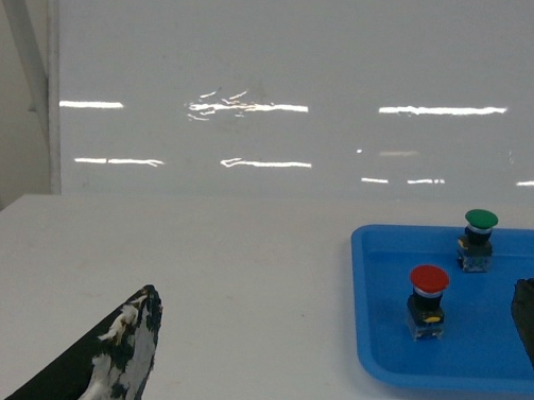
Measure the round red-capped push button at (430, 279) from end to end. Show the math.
Physical size ≈ 3.7 cm
Endpoints: (410, 279), (448, 279)
Size in pixels = 448 - 410 = 38 px
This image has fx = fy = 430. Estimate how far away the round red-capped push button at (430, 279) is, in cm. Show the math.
Depth = focal length * physical size / size in pixels = 430 * 3.7 / 38 = 41.9 cm
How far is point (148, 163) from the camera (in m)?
0.755
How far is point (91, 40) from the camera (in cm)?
72.6
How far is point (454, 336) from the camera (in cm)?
45.4
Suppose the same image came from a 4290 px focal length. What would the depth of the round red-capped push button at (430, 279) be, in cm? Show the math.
Depth = focal length * physical size / size in pixels = 4290 * 3.7 / 38 = 417.7 cm
